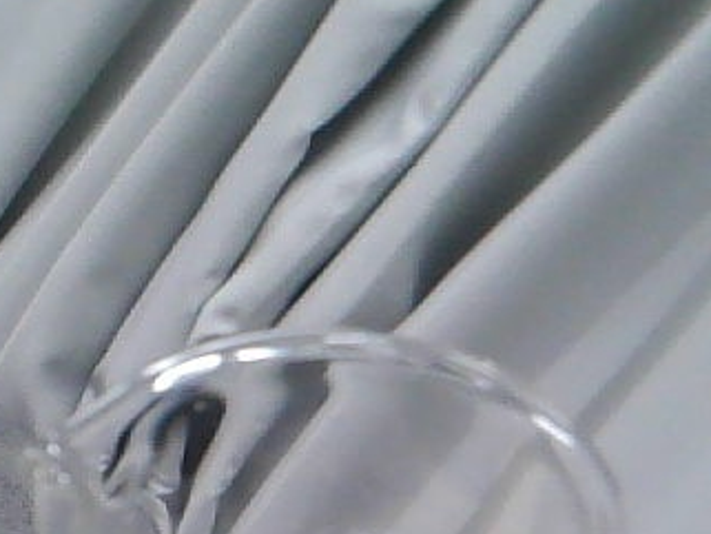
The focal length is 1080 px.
The distance from the camera to the spot at (52, 521) comes out to 90mm.
Comparing the spot at (96, 72) and the spot at (437, 220), the smaller distance from the camera belongs to the spot at (437, 220).
In this image, the depth of the spot at (293, 322) is roughly 607mm.
The actual distance between the spot at (96, 72) and the spot at (122, 127) is close to 61mm.
In terms of distance to the camera, between the spot at (537, 468) and the spot at (122, 127) the larger belongs to the spot at (122, 127).
The spot at (224, 21) lies at roughly 633mm from the camera.
The 3D distance between the spot at (224, 21) and the spot at (537, 468) comes to 563mm.
